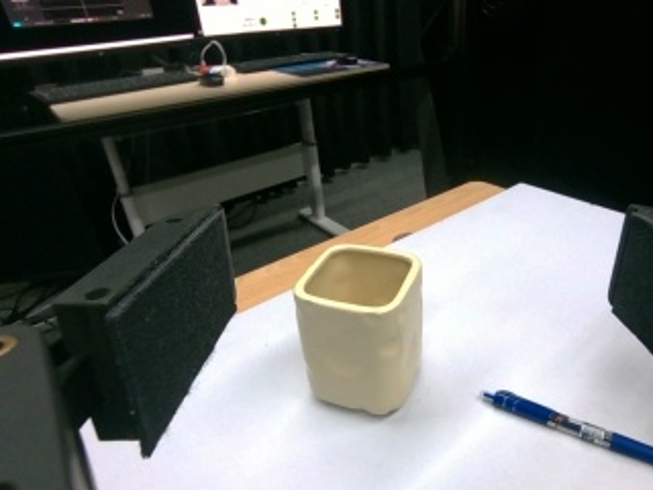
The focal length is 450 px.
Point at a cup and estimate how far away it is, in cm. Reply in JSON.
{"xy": [360, 327], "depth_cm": 29.9}
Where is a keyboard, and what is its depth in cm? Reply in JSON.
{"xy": [109, 88], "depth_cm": 124.9}
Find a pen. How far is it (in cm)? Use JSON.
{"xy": [582, 429], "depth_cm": 32.0}
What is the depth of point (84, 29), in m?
1.282
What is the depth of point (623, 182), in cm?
102.3
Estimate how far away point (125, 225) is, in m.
1.646
